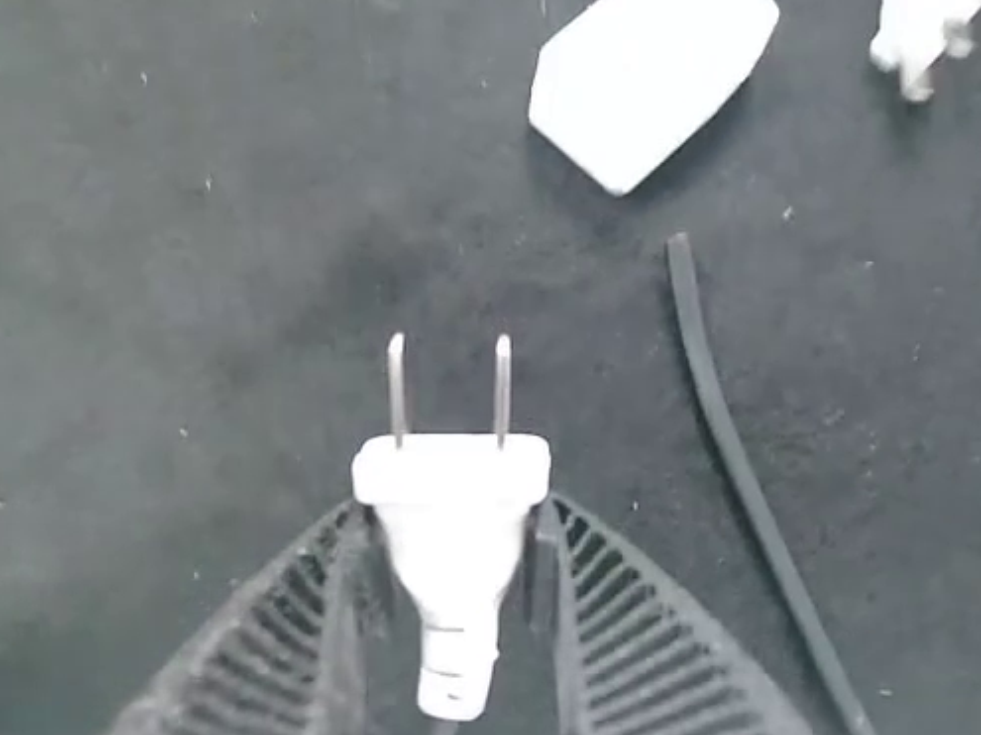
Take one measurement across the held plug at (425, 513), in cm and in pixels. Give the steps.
Physical size ~ 2.3 cm
Edge pixels: (356, 494), (524, 541)
Apparent size = sqrt((524 - 356)**2 + (541 - 494)**2) = 174 px
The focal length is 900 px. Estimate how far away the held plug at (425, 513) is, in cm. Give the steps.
Distance = focal length * physical size / apparent size = 900 * 2.3 / 174 = 11.9 cm
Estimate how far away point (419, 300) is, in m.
0.19
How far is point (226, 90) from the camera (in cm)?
20.2
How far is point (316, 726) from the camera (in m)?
0.09
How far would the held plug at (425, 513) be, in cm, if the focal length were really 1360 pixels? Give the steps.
Distance = focal length * physical size / apparent size = 1360 * 2.3 / 174 = 18.0 cm
